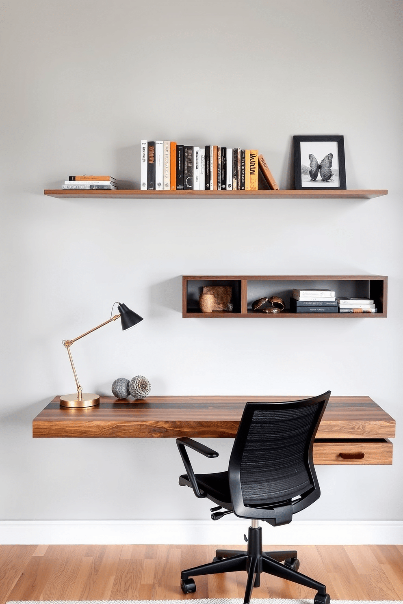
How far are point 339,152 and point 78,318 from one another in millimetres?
1670

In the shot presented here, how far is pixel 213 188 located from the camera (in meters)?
2.75

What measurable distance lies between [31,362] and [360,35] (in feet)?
8.22

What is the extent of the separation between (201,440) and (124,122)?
5.82 ft

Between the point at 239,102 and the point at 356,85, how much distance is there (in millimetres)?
637

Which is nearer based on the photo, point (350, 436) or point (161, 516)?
point (350, 436)

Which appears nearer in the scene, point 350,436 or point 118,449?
point 350,436

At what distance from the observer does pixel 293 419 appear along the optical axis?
223cm

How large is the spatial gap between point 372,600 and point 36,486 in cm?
180

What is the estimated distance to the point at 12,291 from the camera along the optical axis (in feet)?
9.76

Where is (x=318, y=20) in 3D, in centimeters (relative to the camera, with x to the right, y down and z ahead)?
(62, -150, 291)

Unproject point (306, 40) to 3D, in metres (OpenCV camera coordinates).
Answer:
(0.56, -1.40, 2.92)

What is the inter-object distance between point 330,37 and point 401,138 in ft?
2.16

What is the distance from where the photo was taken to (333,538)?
300 cm

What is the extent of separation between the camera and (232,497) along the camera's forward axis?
2227mm

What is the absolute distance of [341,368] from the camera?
9.89 ft

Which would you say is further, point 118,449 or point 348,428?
point 118,449

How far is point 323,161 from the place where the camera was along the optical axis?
289 cm

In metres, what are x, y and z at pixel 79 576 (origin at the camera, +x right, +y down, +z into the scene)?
(-0.59, 1.34, 2.66)

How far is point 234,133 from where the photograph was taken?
9.64 ft

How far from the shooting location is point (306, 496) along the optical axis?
2395mm
